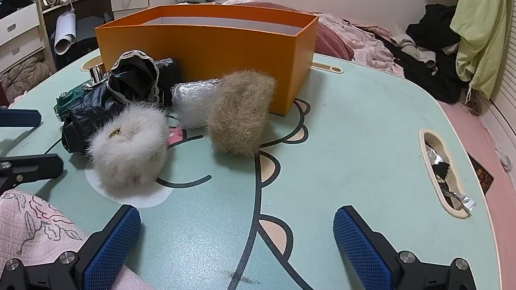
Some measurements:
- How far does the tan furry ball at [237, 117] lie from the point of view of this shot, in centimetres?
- About 13cm.
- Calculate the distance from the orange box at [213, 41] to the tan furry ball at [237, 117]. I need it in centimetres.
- About 8cm.
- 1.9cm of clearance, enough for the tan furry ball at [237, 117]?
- No.
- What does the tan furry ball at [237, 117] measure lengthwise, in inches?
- About 2in.
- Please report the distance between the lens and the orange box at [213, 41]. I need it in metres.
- About 0.17m.
